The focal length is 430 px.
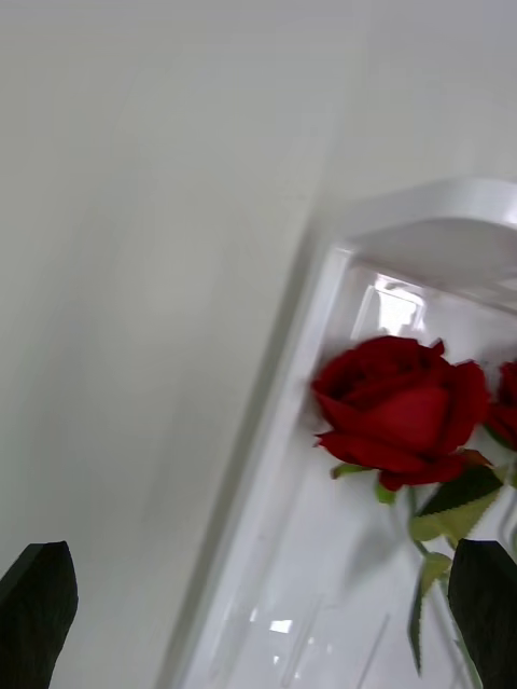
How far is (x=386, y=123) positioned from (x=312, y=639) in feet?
1.08

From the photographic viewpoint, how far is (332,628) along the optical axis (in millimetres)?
277

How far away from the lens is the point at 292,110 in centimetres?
24.8

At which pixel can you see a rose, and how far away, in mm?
(399,414), 193 mm

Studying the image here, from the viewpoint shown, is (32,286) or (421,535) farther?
(32,286)

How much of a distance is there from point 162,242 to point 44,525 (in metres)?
0.20

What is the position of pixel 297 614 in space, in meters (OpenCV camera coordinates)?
(0.026, 0.177, 0.275)

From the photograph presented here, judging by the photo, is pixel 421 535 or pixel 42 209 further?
pixel 42 209

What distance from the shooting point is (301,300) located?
10.28 inches

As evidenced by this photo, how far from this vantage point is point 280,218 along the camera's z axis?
10.08 inches

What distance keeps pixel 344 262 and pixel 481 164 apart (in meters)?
0.12

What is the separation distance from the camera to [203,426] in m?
0.27

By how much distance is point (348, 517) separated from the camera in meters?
0.27

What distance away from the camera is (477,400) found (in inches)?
7.52

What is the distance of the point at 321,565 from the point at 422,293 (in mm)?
182

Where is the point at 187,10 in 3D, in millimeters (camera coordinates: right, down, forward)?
(-41, -193, 241)

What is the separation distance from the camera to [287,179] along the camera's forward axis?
0.25m

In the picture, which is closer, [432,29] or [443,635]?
[432,29]
